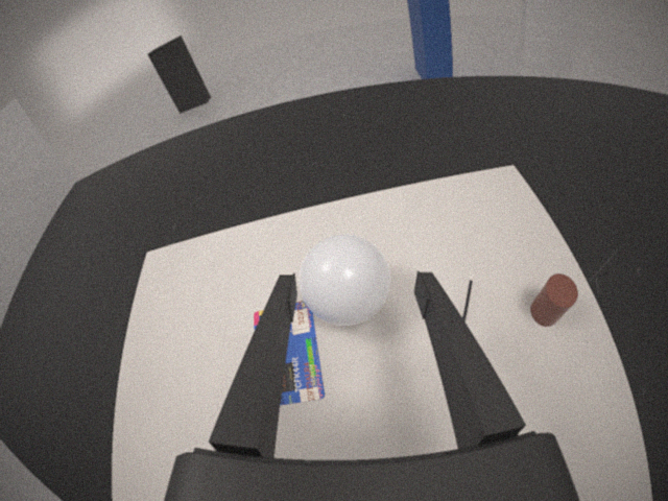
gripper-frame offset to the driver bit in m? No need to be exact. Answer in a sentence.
The fingertips will meet the driver bit after a gripper-frame move of 0.09m right, 0.05m down and 0.04m forward.
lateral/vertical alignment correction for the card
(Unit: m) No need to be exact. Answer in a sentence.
To face the card head-on, the hand should translate 0.04m left and 0.09m down.
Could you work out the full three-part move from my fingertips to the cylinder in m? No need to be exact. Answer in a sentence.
To bring the fingertips to the cylinder, the gripper must move 0.14m right, 0.02m down and 0.00m forward.
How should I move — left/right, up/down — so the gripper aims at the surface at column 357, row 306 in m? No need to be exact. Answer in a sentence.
Before approaching the surface at column 357, row 306, the arm must first move 0.00m right and 0.03m down.
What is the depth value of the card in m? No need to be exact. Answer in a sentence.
Along the camera's viewing axis, the card is 0.23m out.
